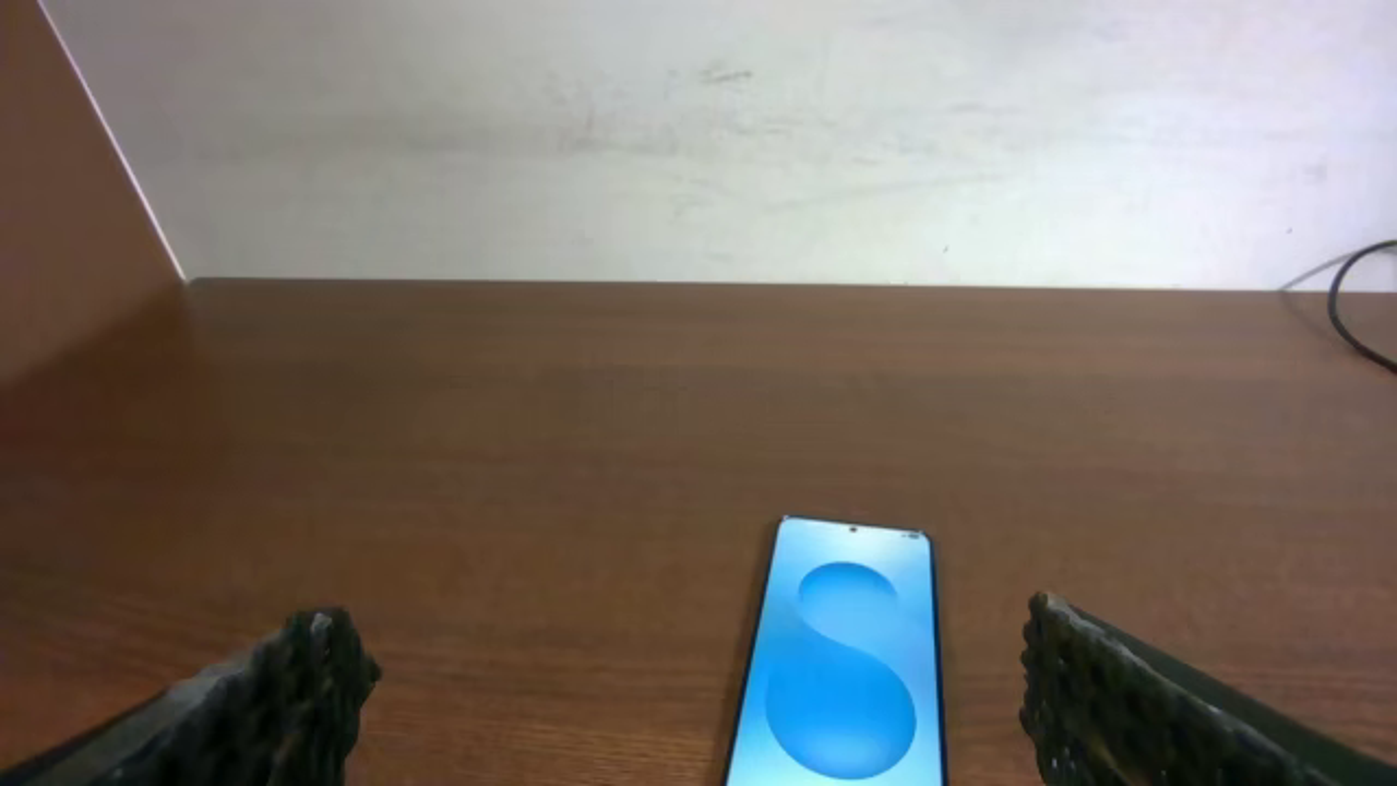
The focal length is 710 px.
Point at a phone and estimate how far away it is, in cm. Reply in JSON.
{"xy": [841, 712], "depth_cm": 25.7}
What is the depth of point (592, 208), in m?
0.598
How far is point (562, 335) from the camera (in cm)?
53.5
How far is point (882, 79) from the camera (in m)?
0.522
